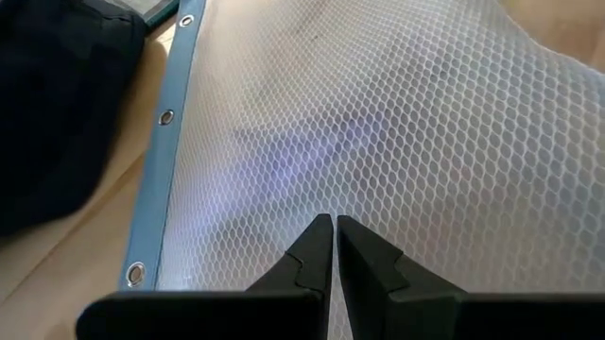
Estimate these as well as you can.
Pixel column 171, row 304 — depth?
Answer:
It's 3.4 centimeters away.
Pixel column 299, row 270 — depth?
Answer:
It's 6.3 centimeters away.
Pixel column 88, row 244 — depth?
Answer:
It's 20.2 centimeters away.
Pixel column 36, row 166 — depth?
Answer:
It's 21.0 centimeters away.
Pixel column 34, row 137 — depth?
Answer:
It's 20.6 centimeters away.
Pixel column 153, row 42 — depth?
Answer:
It's 28.7 centimeters away.
